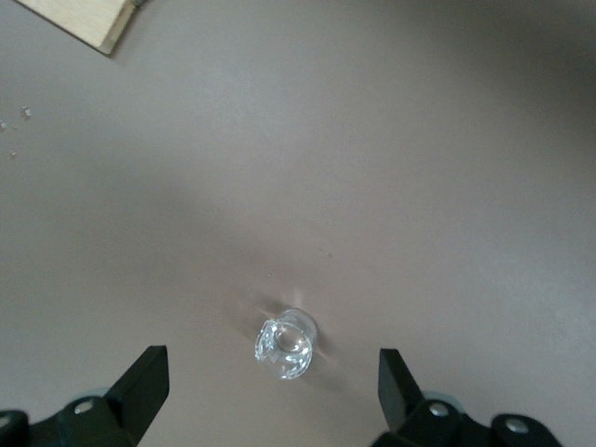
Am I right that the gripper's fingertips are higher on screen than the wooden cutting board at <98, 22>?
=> No.
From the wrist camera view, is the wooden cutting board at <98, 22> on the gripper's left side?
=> yes
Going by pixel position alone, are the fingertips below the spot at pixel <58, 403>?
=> No.
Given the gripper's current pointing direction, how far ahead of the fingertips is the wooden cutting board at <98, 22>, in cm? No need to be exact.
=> Looking down the gripper's axis, the fingertips are behind the wooden cutting board at <98, 22> by 24 cm.
